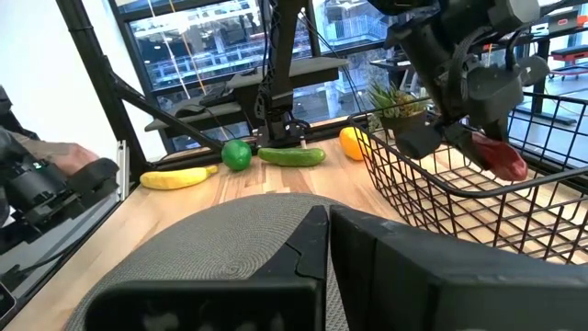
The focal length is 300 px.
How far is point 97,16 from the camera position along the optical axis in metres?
3.057

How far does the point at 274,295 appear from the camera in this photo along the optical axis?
0.035 m

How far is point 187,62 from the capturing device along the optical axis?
3468 mm

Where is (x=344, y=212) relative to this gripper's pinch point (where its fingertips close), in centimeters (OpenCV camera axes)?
(0.4, -0.4, -1.6)

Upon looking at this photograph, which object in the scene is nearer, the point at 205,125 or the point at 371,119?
the point at 371,119

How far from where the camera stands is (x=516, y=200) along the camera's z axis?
1.235ft

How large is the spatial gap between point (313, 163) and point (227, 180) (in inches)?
7.40

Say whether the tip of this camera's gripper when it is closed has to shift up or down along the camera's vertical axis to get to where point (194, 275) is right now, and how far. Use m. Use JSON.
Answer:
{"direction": "down", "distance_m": 0.111}

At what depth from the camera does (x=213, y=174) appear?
68.3 cm

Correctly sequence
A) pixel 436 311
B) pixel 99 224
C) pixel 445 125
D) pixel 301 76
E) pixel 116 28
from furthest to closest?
pixel 116 28
pixel 301 76
pixel 99 224
pixel 445 125
pixel 436 311

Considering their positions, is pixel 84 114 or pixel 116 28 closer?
pixel 84 114

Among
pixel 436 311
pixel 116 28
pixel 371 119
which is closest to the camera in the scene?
pixel 436 311

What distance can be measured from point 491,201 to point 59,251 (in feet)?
2.183

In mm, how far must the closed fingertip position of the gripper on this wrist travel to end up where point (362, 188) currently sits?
395

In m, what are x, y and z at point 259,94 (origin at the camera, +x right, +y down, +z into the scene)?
(-0.098, -0.173, 0.721)

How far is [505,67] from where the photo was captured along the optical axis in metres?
0.355

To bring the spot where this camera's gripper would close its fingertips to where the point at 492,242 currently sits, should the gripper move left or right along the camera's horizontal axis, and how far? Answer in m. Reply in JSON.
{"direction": "right", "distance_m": 0.188}

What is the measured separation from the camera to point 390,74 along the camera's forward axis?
8.456ft

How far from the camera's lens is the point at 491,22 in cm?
33.2

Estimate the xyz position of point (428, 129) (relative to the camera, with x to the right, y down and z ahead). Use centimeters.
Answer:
(17.8, -5.0, 40.9)

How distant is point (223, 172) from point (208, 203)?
0.146 metres

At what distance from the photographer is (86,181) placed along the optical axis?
0.371m

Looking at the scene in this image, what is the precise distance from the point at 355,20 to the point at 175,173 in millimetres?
3368

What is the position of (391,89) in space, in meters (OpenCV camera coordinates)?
(0.198, -0.163, 0.639)

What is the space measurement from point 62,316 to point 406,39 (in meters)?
0.545

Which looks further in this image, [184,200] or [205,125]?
[205,125]

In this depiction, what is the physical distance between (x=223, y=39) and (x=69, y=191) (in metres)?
3.391
